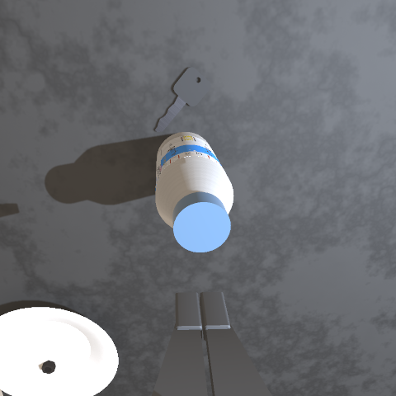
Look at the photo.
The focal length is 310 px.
Question: Is the point at (324, 90) farther from the camera than the bottle located at (193, 192)?
Answer: yes

Question: Is the plate located at (43, 341) farther from the camera than the key located at (185, 95)?
Answer: yes

Question: Is the nut located at (48, 367) farther from the camera than the point at (218, 230)?
Answer: yes

Question: Is the point at (186, 62) farther from the camera than the point at (187, 262)?
Answer: no

